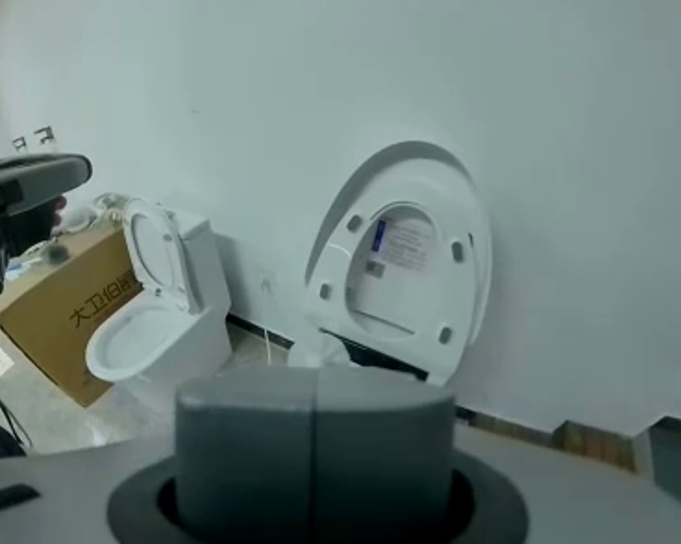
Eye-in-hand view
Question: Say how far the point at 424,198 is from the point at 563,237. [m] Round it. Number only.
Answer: 0.33

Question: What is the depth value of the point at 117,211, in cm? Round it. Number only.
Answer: 101

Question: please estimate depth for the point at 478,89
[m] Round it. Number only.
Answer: 0.45

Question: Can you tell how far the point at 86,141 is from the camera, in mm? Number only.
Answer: 1085

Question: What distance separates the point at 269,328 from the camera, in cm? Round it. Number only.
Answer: 127

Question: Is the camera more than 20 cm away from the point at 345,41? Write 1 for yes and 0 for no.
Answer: 1

